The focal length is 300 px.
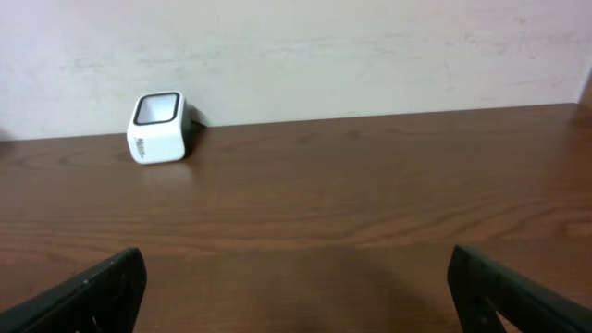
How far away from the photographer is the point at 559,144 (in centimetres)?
45.1

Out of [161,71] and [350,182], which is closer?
[350,182]

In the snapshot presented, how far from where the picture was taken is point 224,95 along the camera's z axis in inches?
22.83

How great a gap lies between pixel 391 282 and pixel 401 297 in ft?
0.053

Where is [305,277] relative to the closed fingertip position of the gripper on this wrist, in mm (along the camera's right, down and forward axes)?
(12, 72, 191)

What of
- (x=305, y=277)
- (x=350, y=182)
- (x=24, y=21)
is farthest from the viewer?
(x=24, y=21)

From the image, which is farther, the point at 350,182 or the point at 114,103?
the point at 114,103

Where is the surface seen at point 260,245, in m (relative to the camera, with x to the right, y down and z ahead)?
(-0.036, 0.087, 0.326)

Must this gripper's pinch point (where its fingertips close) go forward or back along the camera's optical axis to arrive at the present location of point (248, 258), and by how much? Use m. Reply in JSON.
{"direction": "forward", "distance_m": 0.217}

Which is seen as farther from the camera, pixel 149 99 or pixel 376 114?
pixel 376 114

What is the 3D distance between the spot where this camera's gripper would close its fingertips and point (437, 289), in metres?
0.223

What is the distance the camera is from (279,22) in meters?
0.509

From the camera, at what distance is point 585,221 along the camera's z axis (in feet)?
1.040

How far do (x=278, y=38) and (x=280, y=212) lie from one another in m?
0.318

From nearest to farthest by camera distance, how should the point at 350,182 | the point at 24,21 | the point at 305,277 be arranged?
the point at 305,277 < the point at 350,182 < the point at 24,21

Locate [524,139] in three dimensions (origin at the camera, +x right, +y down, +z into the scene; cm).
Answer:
(36.7, -4.1, 47.3)

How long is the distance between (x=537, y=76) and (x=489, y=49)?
116 millimetres

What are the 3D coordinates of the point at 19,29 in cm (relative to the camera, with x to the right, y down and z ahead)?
(-48.0, -23.9, 52.4)

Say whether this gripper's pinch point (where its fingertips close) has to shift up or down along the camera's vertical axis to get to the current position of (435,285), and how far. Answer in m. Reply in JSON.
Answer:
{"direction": "down", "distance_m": 0.073}

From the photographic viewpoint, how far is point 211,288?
0.284 metres

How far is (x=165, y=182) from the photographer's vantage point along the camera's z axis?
45.0cm

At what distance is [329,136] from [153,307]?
0.372 m

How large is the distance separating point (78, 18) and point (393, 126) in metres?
0.585

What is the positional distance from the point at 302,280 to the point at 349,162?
8.66 inches

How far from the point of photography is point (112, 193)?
0.437 meters

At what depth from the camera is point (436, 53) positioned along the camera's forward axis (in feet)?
1.739

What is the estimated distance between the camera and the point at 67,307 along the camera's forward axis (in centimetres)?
6.2
